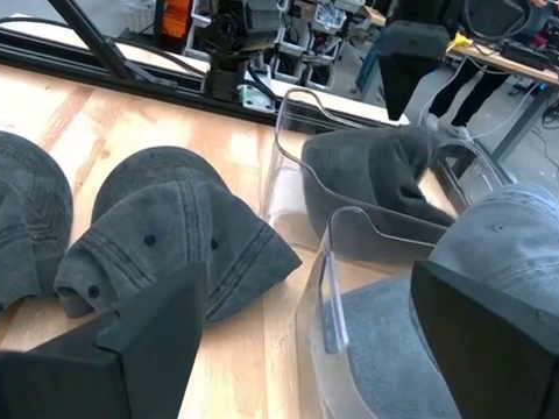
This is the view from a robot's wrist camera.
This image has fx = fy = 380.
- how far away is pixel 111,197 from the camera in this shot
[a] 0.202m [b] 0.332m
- [b] 0.332m
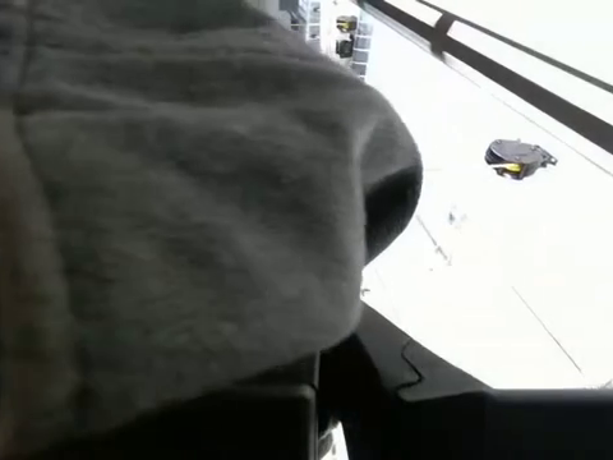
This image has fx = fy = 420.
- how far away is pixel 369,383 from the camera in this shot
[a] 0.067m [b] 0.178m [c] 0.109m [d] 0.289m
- [a] 0.067m
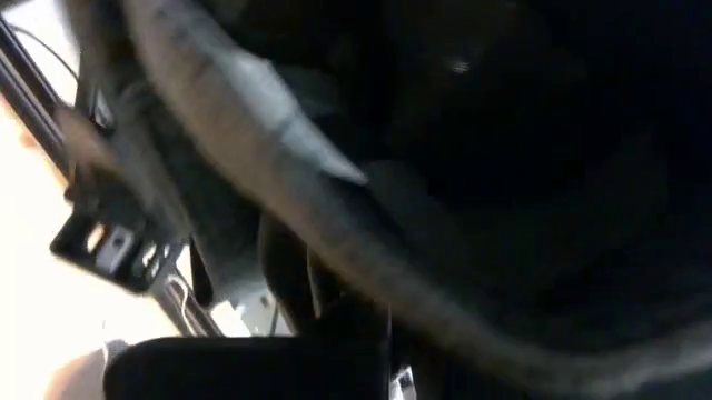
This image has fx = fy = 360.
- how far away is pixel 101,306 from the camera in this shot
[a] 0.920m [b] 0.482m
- [b] 0.482m
